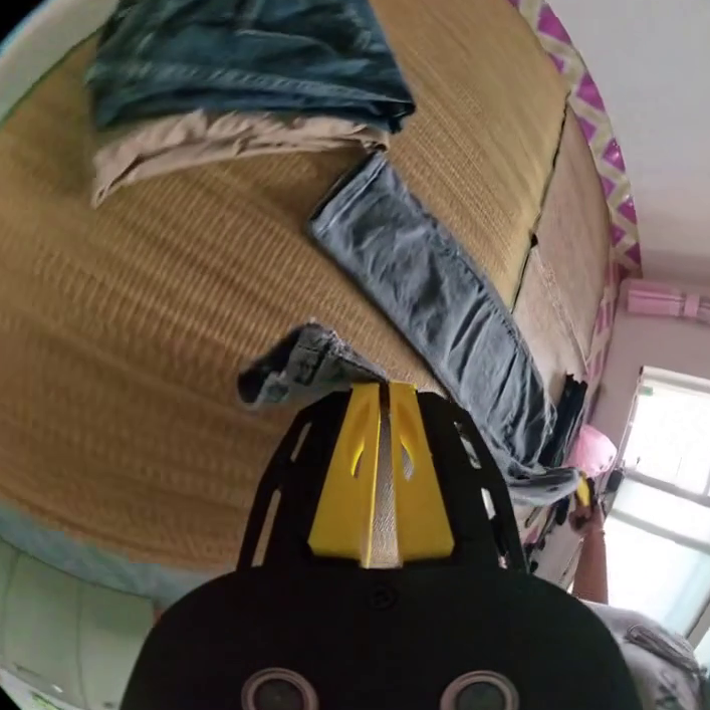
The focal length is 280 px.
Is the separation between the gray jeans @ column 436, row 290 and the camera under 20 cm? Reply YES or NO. NO
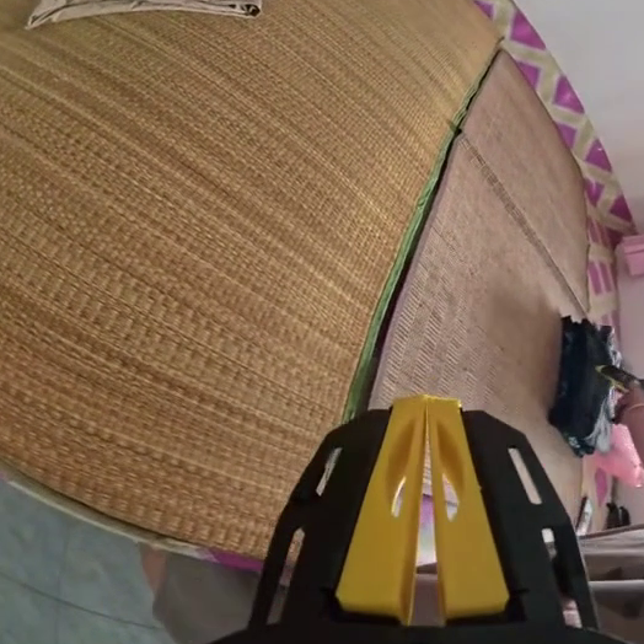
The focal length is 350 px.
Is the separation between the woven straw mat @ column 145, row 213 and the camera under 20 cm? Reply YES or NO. NO
